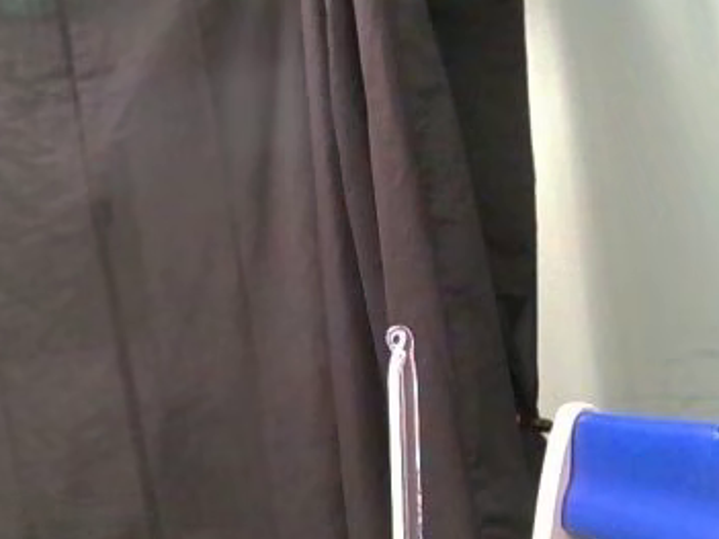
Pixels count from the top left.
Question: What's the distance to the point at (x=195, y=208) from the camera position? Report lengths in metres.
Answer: ~1.184 m

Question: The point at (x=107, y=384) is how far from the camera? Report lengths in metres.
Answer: ~1.157 m

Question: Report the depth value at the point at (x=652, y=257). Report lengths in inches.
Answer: ~41.6 in

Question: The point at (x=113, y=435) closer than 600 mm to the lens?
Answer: No

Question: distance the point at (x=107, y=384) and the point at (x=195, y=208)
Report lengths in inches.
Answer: ~11.2 in

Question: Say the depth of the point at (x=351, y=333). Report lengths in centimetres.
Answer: ~102.7 cm

